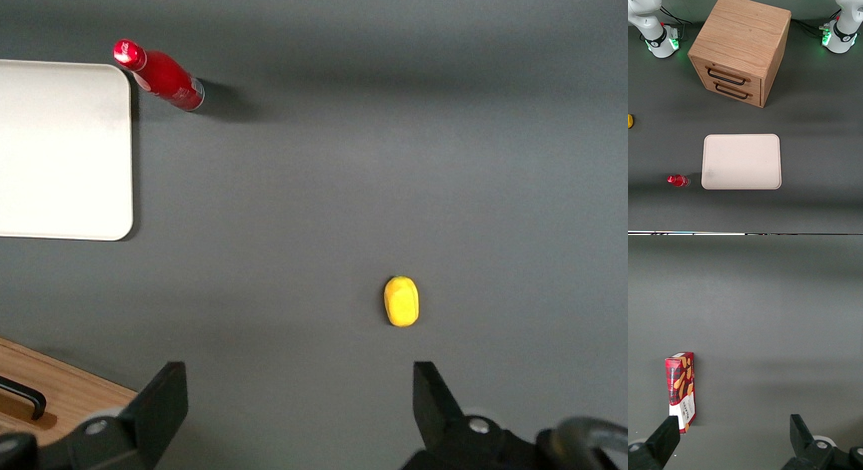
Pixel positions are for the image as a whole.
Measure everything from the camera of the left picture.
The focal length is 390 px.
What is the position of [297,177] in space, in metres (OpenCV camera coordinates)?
(-0.025, -0.090, 0.599)

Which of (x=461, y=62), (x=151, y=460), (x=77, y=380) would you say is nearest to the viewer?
(x=151, y=460)

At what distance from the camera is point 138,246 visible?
0.615 metres

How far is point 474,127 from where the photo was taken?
58.7 cm

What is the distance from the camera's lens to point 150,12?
571mm

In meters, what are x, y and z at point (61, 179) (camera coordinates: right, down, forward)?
(-0.395, -0.086, 0.603)

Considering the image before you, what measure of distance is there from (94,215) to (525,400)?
2.534 ft

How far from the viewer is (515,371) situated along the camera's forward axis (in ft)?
2.083

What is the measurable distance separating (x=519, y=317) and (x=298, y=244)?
1.252 feet

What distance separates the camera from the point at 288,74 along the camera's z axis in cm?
57.9

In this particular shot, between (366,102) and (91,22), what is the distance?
0.427 m

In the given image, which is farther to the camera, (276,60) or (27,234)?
(27,234)

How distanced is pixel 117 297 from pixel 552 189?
71.7 cm

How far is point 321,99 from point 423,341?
0.421 metres

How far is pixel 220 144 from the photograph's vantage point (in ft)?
1.949

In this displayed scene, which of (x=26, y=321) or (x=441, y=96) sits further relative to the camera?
(x=26, y=321)

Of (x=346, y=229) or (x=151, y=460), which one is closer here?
(x=151, y=460)

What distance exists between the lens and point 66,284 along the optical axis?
24.57 inches

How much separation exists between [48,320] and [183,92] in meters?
0.437

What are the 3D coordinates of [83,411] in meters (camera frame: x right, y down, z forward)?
(-0.336, 0.258, 0.560)

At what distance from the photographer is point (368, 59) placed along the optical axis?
0.576 m

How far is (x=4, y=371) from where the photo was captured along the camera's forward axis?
57.4 cm

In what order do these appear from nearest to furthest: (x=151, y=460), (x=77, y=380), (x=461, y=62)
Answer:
(x=151, y=460), (x=461, y=62), (x=77, y=380)
